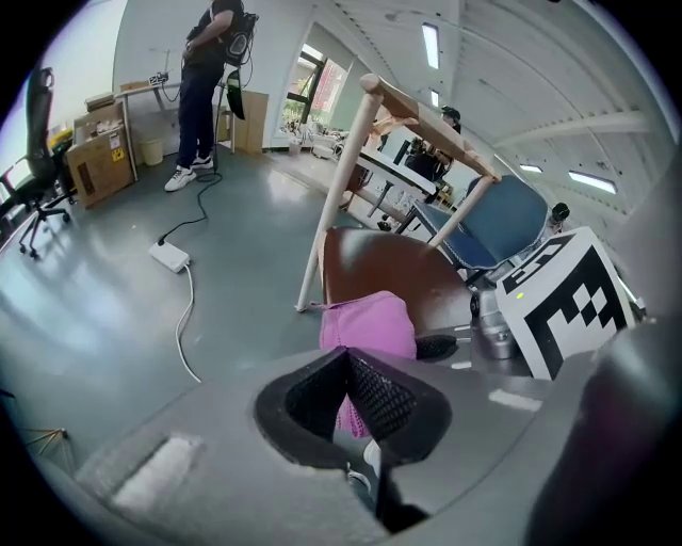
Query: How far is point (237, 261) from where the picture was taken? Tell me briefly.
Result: The camera is separated from point (237, 261) by 61.7 cm.
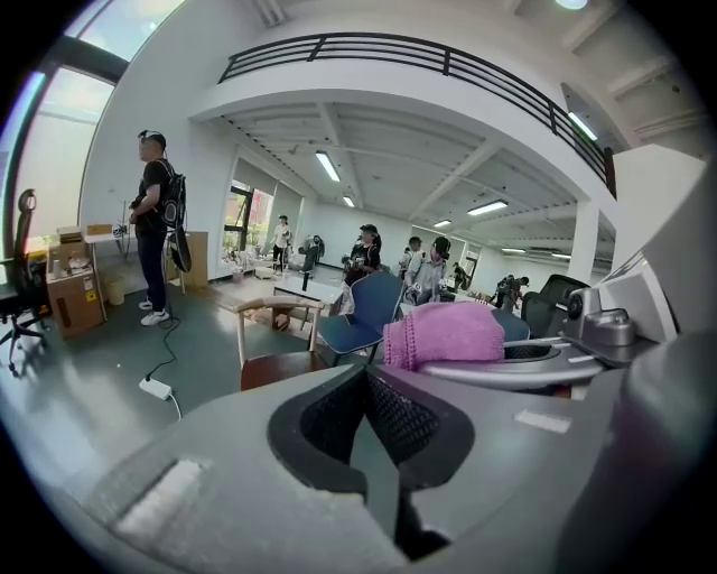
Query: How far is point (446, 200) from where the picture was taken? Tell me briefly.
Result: The camera is separated from point (446, 200) by 355.8 cm.
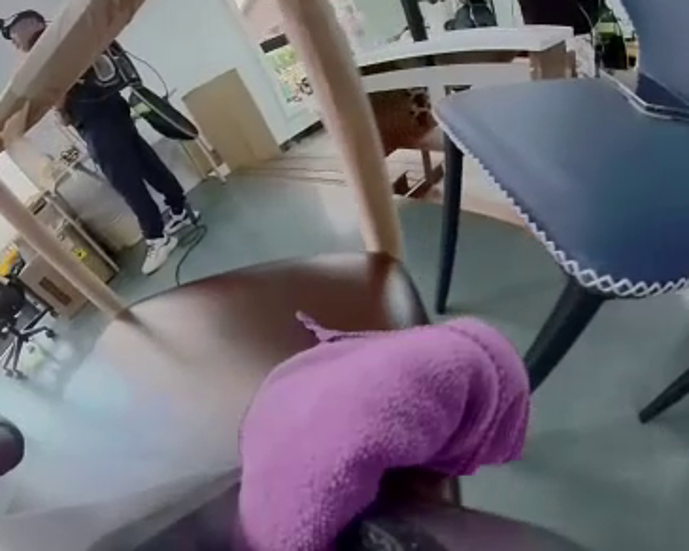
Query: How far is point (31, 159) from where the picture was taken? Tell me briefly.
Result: The camera is separated from point (31, 159) by 135.8 cm.
